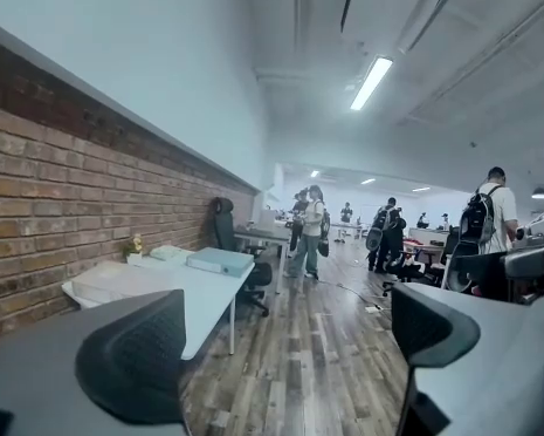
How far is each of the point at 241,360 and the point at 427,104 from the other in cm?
437.9

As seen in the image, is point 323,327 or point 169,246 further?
point 323,327

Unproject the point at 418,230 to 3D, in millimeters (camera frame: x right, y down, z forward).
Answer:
(2897, 300, 2842)

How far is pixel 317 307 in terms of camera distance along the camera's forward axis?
193.1cm

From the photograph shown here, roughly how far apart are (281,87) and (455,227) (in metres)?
3.81

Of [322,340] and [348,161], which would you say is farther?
[348,161]

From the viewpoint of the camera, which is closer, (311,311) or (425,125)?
(311,311)

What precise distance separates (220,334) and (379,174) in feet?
12.41

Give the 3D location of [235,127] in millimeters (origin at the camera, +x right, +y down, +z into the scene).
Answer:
(-382, -909, 1646)

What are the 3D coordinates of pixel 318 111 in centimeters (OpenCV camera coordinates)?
(89.7, -210.4, 305.1)

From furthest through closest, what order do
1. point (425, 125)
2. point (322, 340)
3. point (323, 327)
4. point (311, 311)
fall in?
point (425, 125), point (311, 311), point (323, 327), point (322, 340)

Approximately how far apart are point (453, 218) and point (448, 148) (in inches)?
75.45

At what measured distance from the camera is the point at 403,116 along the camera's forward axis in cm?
264.5

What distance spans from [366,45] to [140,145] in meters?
2.08

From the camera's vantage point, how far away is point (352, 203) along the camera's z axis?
4623 millimetres

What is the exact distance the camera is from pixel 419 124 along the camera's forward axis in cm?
275.4

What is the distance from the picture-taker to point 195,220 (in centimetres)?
147.9

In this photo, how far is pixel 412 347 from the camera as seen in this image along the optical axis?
6.5 centimetres

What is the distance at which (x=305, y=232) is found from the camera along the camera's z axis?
278.6 centimetres

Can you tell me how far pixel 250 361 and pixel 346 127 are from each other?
3.99 metres

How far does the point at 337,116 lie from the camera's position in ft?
10.21

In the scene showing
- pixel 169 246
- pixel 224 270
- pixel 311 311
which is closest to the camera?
pixel 224 270

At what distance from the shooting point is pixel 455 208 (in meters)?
3.28
